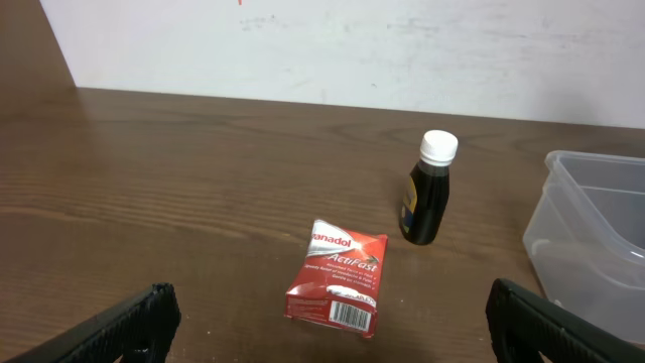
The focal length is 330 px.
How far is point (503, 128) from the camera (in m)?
0.548
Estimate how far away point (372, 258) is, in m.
0.263
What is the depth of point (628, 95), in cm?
52.9
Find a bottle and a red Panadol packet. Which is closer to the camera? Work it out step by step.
Bottle: at (428, 183), depth ~ 28.6 cm
Red Panadol packet: at (333, 293), depth ~ 24.1 cm
Depths: 24.1 < 28.6
Answer: red Panadol packet
